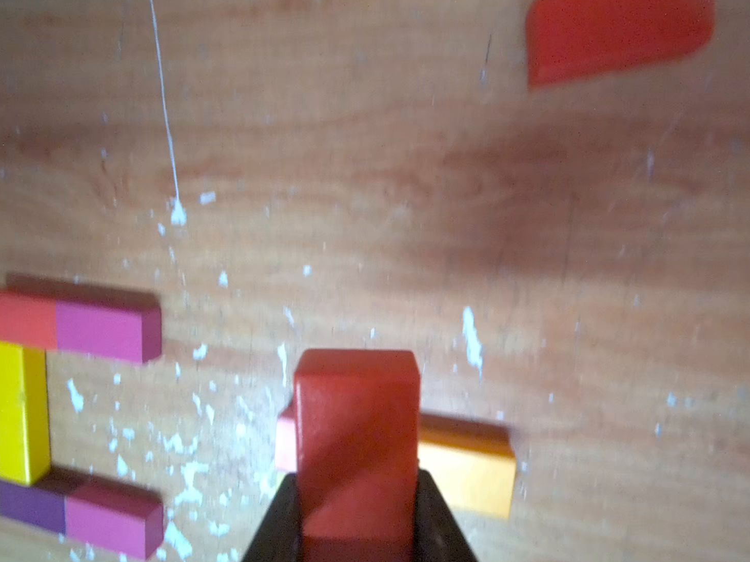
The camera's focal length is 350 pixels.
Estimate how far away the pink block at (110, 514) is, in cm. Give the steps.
True span ≈ 6.5 cm
Opposite edges: (66, 501), (162, 531)
Apparent span = √((162 - 66)² + (531 - 501)²) = 101 px
Distance = focal length × true span / apparent span = 350 × 6.5 / 101 = 22.5 cm
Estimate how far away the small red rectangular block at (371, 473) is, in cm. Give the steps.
True span ≈ 2.9 cm
Opposite edges: (297, 472), (417, 474)
Apparent span = √((417 - 297)² + (474 - 472)²) = 120 px
Distance = focal length × true span / apparent span = 350 × 2.9 / 120 = 8.5 cm
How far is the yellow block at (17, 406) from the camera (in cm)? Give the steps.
True span ≈ 8.9 cm
Opposite edges: (14, 344), (22, 484)
Apparent span = √((22 - 14)² + (484 - 344)²) = 140 px
Distance = focal length × true span / apparent span = 350 × 8.9 / 140 = 22.2 cm
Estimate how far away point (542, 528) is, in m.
0.182
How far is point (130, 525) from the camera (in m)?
0.217
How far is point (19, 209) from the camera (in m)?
0.226
